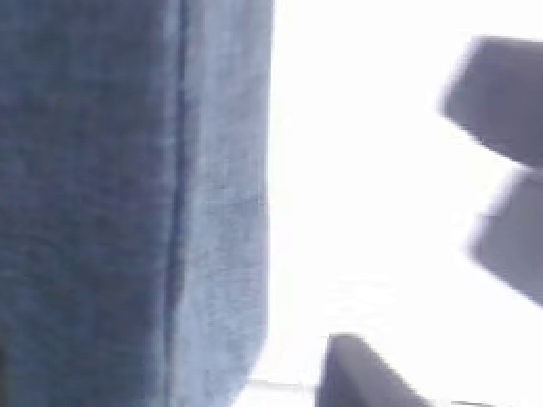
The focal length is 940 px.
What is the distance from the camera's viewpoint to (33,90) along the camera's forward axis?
0.137 metres

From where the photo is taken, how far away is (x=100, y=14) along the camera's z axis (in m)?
0.134

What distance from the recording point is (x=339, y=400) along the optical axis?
0.103 m

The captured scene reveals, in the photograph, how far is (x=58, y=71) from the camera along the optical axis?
0.446 ft

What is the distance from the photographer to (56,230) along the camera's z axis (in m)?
0.143

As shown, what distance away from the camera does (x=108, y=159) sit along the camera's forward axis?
140 millimetres

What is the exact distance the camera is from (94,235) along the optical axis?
144 millimetres

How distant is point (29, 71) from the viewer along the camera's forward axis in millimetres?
136

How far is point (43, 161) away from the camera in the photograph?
0.140m
